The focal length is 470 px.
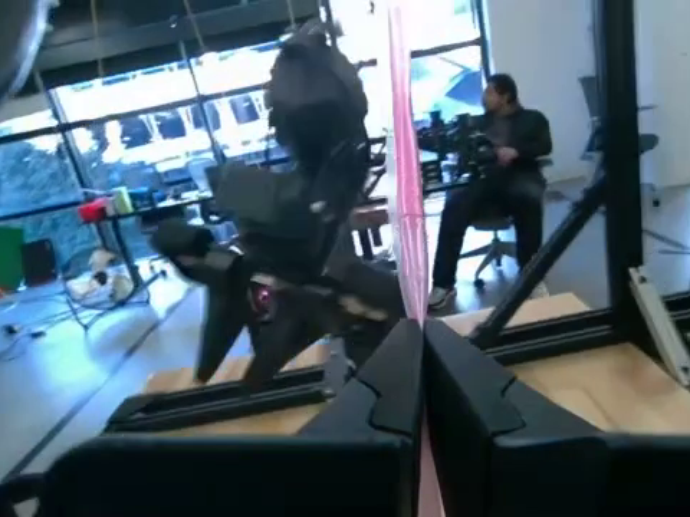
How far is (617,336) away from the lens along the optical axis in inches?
24.48

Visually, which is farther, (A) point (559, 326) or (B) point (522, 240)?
(B) point (522, 240)

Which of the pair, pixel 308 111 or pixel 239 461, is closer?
pixel 239 461

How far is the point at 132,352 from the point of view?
3.17 meters

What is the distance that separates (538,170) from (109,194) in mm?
3452

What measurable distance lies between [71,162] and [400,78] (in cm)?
484.4

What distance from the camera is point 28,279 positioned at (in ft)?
14.39

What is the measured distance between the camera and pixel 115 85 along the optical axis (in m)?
4.11

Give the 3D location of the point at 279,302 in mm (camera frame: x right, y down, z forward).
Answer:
(-45, 30, 327)

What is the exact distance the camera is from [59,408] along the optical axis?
266.5 cm

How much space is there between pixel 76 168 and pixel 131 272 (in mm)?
1042

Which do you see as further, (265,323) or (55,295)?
(55,295)

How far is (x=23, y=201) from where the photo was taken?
4332mm

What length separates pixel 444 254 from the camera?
9.084 feet

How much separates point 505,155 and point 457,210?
409 mm

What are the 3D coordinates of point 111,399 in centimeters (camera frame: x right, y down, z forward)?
(-127.9, 77.9, 263.8)

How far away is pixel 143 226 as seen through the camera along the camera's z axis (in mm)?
4155

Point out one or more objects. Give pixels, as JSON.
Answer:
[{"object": "thin pink utensil", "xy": [398, 160]}]
